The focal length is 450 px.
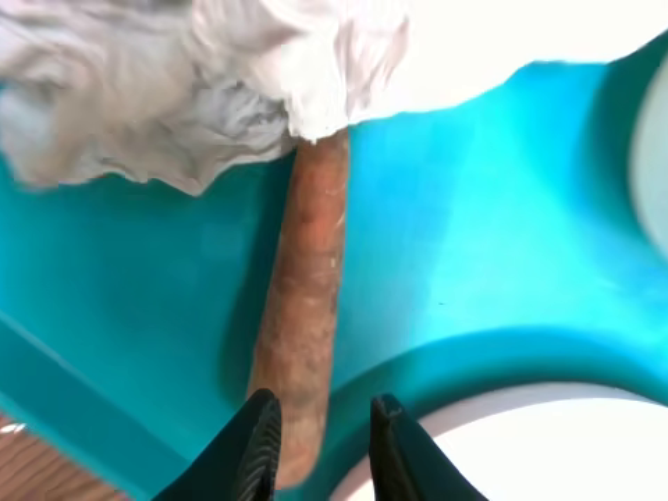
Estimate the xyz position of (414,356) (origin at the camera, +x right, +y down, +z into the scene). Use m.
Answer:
(0.029, 0.039, 0.164)

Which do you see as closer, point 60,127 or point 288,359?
point 60,127

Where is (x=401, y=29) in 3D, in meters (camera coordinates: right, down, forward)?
(0.012, -0.039, 0.080)

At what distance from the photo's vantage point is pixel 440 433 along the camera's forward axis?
0.165 meters

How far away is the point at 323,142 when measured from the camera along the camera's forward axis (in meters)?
0.117

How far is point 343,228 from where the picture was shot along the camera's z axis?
12.7cm

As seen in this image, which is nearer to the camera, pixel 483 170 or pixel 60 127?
pixel 60 127

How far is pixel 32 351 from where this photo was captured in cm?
14.9

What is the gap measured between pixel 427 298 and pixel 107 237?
0.342 feet

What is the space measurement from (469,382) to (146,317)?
0.118 m

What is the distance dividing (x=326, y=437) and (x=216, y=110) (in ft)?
0.429

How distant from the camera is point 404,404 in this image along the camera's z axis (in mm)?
173

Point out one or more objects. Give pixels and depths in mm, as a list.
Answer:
- crumpled white napkin [188,84]: 93 mm
- thin orange-brown food stick [305,306]: 127 mm

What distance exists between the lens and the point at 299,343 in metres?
0.130

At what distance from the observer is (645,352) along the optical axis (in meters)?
0.171

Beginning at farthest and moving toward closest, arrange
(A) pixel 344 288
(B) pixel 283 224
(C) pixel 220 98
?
(A) pixel 344 288, (B) pixel 283 224, (C) pixel 220 98

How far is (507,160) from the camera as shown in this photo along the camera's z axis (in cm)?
13.6

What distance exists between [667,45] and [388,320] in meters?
0.113
